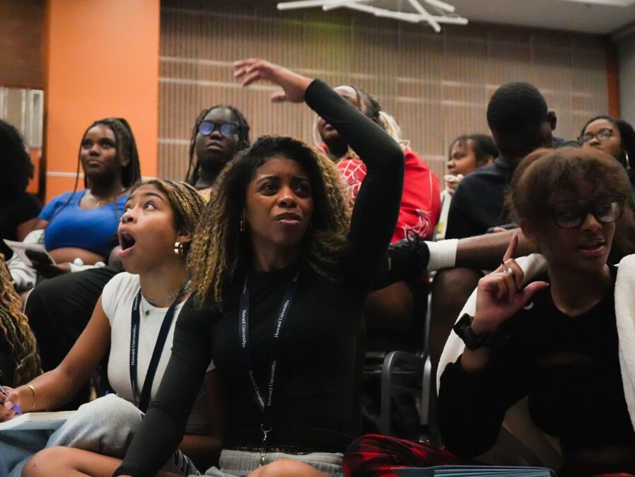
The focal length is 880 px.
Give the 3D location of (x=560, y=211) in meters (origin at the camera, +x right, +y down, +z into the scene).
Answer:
(0.50, -0.06, 1.81)

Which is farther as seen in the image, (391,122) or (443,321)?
(391,122)

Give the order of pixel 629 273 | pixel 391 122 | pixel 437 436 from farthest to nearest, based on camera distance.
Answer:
pixel 391 122 → pixel 437 436 → pixel 629 273

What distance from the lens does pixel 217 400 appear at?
2.14 m

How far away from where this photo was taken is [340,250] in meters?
2.11

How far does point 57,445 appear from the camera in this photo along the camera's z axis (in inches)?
77.2

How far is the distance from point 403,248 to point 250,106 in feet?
17.4

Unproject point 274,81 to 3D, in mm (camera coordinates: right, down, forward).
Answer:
(-113, -407, 2291)

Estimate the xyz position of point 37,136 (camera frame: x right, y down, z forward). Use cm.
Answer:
(-211, -77, 662)

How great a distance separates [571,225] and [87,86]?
5642mm

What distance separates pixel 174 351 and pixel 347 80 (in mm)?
6169

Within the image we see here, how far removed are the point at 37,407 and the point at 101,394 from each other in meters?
0.85

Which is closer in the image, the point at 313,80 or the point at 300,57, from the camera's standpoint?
the point at 313,80

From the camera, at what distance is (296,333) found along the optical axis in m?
1.98

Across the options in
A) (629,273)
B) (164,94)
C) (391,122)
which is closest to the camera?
(629,273)

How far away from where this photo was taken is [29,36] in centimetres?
721

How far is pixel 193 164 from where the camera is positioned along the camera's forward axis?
4.29 meters

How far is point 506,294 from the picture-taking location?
5.88 ft

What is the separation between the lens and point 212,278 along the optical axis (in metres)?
2.15

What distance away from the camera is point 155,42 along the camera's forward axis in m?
7.04

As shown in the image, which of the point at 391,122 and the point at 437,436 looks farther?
the point at 391,122

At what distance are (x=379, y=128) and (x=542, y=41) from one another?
6.94 meters

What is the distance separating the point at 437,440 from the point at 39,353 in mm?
1271
